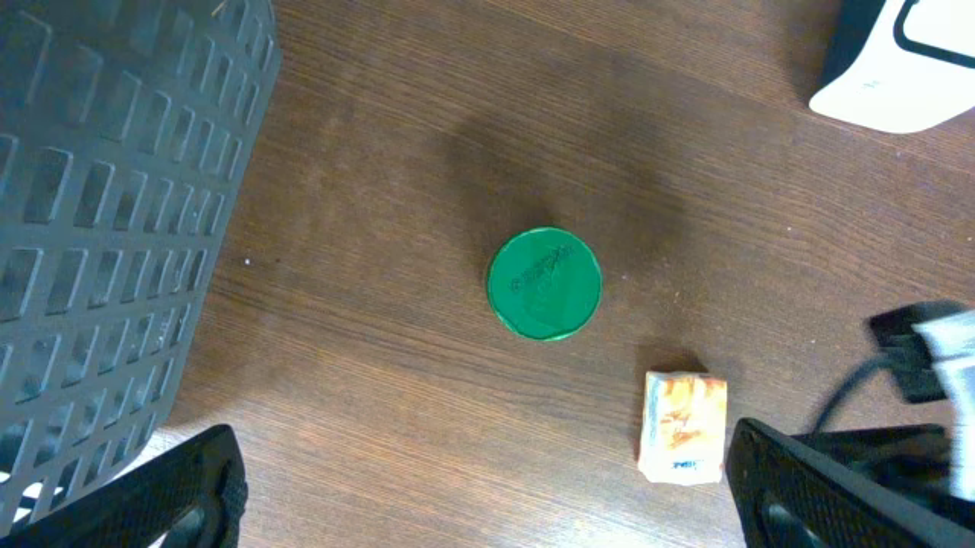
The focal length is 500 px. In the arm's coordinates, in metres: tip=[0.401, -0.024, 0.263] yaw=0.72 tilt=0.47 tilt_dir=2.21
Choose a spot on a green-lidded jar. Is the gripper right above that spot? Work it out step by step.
Green-lidded jar: at (543, 273)
Where the gripper would land: (473, 325)
Gap right in the image: about 0.039 m
Gap up in the image: about 0.038 m
Image right, in the arm's axes = (cos(yaw), sin(yaw)) = (cos(0.72), sin(0.72)) = (0.752, 0.659)
Image up, in the arm's axes = (-sin(yaw), cos(yaw)) = (-0.659, 0.752)
Move = gap right * image right + gap up * image up = 0.039 * (0.752, 0.659) + 0.038 * (-0.659, 0.752) = (0.004, 0.054) m
Goal = tip + move = (0.401, -0.024) + (0.004, 0.054) = (0.405, 0.030) m
Length of the move = sqrt(0.004^2 + 0.054^2) = 0.054 m
Lined up (within 0.02 m)? 0.054 >= 0.02, so no
